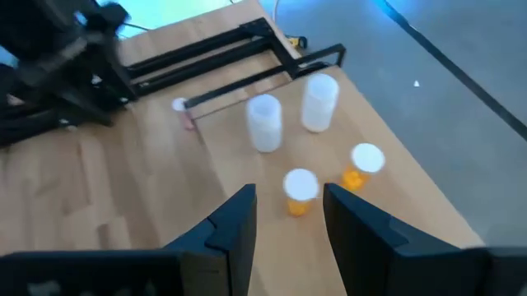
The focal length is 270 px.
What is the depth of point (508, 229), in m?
1.21
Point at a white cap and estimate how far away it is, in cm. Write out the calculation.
Position in the image: (300, 182)
Edge pixels: (283, 185), (318, 185)
Apparent size = 318 - 283 = 35 px
Physical size ~ 2.7 cm
Distance from the camera = focal length * physical size / apparent size = 270 * 2.7 / 35 = 20.8 cm
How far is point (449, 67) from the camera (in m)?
1.66
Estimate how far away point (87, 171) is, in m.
0.45
